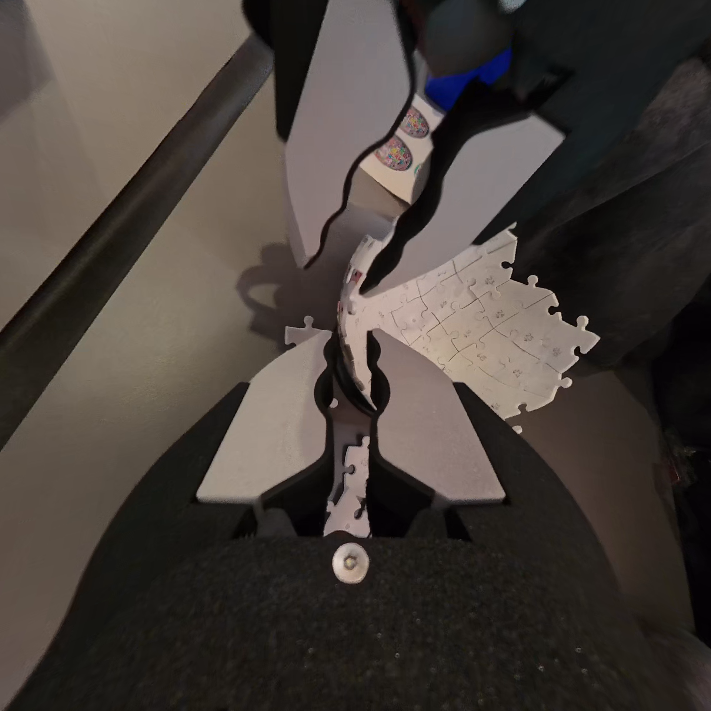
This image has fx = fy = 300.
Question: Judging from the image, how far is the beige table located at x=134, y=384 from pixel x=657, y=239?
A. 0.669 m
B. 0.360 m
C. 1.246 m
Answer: B

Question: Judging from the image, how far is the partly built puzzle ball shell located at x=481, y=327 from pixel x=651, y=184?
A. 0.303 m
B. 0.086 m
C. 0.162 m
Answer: C

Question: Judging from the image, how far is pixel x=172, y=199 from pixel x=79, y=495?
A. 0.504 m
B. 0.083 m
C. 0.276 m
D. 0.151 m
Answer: D

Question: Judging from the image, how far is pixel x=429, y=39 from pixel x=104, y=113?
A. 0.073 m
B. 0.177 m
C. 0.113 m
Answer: B

